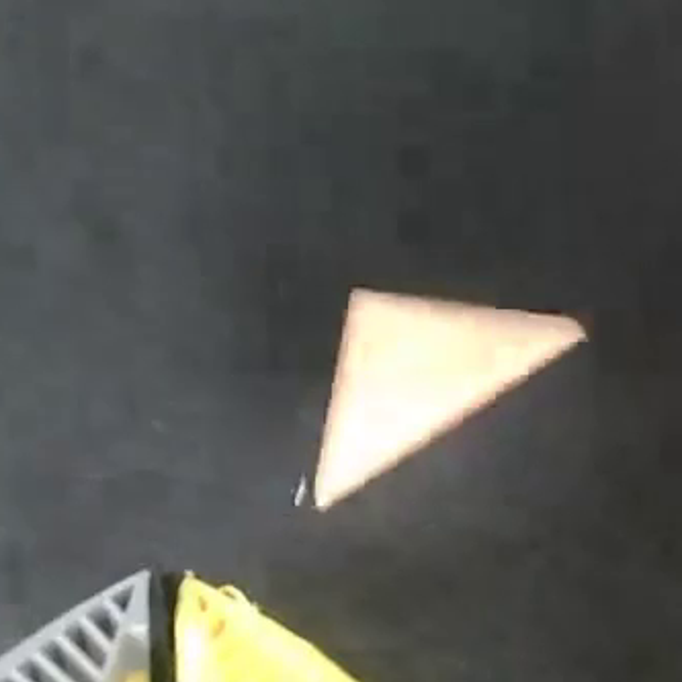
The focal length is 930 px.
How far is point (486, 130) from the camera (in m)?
0.128
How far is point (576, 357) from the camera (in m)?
0.142
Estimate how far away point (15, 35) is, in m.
0.124
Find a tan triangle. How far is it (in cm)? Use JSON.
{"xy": [429, 381], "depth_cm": 14.4}
